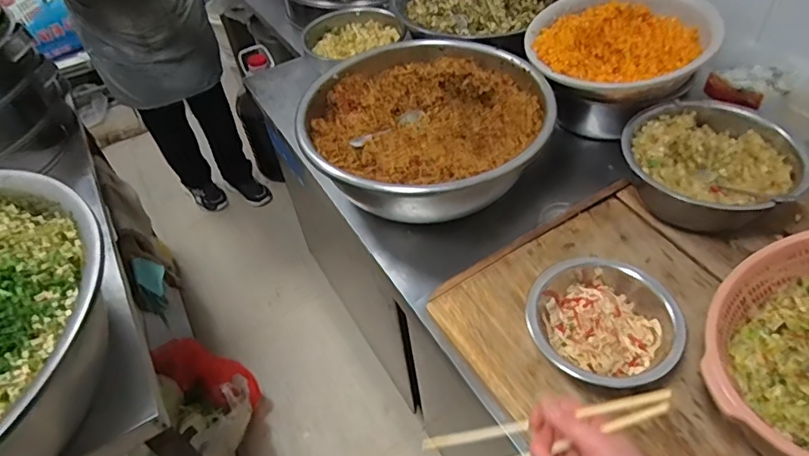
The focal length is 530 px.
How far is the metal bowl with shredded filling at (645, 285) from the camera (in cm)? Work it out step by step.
Edge pixels: (525, 323), (686, 323)
True size ≈ 20.8 cm
Size in pixels = 686 - 525 = 161 px
Distance = focal length · true size / size in pixels = 530 · 20.8 / 161 = 68.5 cm
